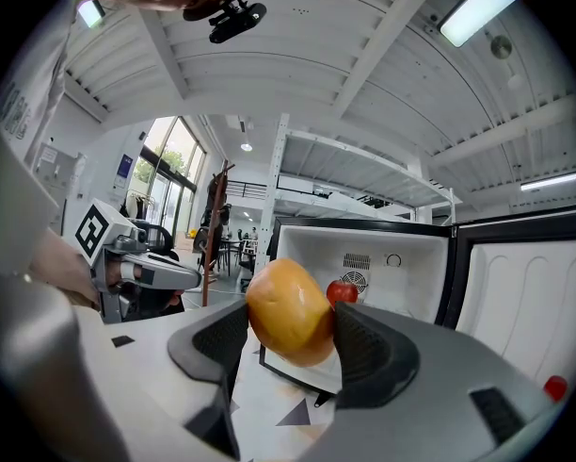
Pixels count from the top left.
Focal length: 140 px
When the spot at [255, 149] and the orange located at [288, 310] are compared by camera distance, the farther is the spot at [255, 149].
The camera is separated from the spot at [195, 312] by 6cm.
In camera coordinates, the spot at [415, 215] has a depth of 157cm.
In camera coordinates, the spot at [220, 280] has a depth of 257cm.
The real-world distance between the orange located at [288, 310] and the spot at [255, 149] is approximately 663cm.
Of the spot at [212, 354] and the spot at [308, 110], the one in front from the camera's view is the spot at [212, 354].
